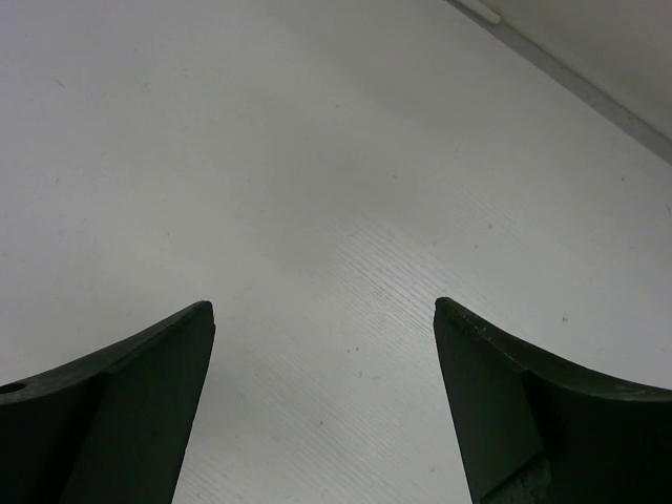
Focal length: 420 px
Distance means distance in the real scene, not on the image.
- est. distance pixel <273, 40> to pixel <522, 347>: 33.9cm
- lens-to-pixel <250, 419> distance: 29.6cm
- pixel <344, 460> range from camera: 29.5cm
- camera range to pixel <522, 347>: 9.7cm
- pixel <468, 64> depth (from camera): 35.7cm
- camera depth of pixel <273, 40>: 35.0cm
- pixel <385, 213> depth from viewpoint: 32.8cm
